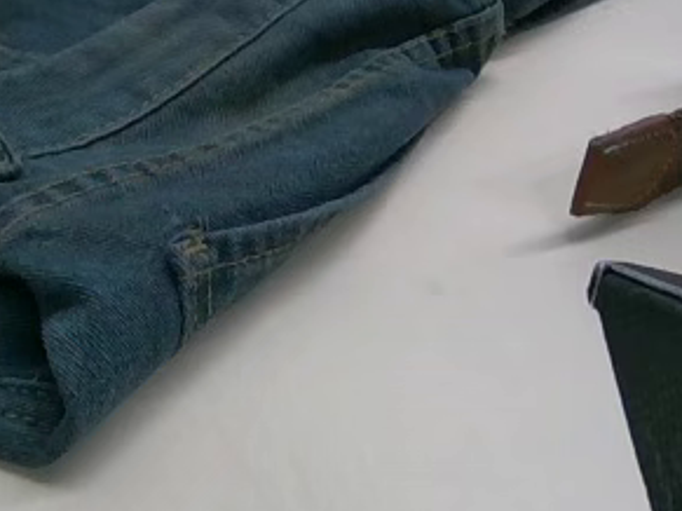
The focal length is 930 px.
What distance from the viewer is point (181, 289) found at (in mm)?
227

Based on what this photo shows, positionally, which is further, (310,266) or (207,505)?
(310,266)

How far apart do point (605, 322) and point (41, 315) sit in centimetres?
15.6

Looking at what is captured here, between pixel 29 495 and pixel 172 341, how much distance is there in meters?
0.050

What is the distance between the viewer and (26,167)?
26.7cm

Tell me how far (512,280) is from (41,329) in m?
0.126

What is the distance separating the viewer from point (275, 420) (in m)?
0.211

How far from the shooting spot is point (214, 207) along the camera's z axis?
25.9 centimetres

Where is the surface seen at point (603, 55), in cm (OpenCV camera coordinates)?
(9.9, -7.6, 36.3)

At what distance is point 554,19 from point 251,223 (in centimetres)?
19.1

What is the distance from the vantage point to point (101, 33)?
0.329m

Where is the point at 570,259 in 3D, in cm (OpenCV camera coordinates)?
(6.3, 0.1, 26.6)

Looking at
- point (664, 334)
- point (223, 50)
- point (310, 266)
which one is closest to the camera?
point (664, 334)

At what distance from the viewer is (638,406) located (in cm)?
9.7

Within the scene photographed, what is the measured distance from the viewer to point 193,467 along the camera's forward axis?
0.652 ft

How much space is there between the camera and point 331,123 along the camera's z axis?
304 millimetres

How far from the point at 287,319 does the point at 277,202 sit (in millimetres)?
44

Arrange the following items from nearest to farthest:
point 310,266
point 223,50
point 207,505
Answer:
1. point 207,505
2. point 310,266
3. point 223,50

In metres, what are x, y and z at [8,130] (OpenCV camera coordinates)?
(-0.106, -0.040, 0.282)

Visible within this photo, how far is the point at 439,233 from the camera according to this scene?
270 mm

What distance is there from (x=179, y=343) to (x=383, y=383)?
0.050 metres

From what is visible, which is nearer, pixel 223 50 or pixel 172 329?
pixel 172 329
